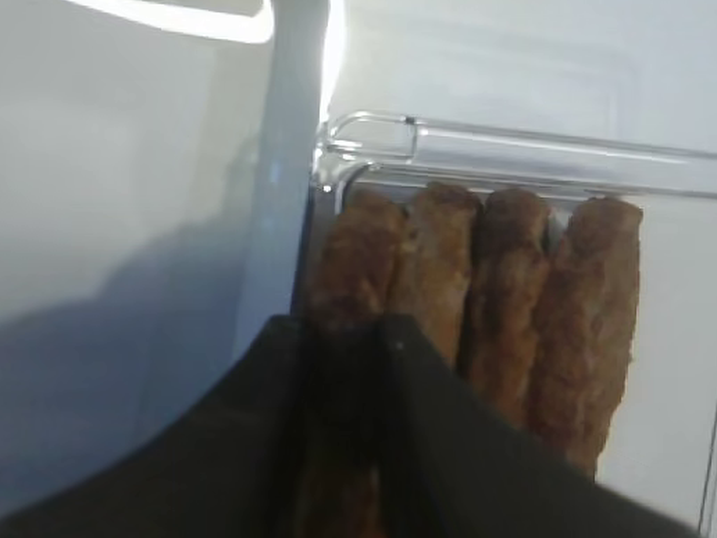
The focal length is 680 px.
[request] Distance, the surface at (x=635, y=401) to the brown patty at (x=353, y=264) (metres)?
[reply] About 0.180 m apart.
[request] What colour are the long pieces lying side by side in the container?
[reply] Brown
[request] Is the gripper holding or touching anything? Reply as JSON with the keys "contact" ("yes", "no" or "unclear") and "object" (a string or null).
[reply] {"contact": "unclear", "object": null}
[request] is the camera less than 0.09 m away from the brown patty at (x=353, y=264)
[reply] No.
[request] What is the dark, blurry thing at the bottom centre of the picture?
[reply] It looks like part of the gripper, close to the camera and out of focus.
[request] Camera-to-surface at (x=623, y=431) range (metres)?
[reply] Around 0.262 m.
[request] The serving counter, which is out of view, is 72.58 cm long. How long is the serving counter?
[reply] 72.58 cm
